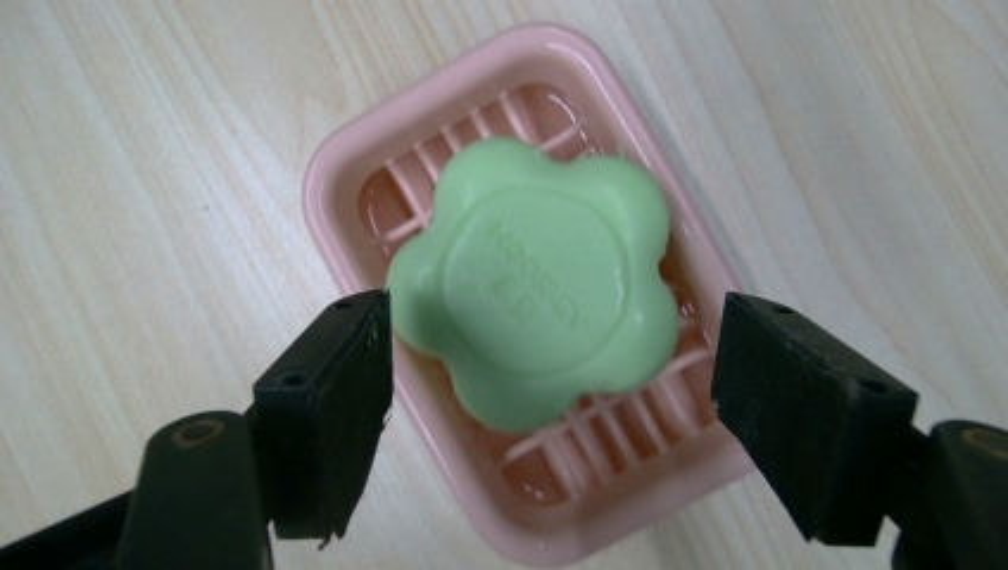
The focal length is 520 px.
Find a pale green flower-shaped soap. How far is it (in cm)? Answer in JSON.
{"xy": [533, 300], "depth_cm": 10.6}
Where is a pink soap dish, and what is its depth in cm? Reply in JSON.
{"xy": [562, 488], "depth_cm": 13.9}
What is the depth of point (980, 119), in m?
0.147
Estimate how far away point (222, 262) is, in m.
0.166
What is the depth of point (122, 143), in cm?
16.8
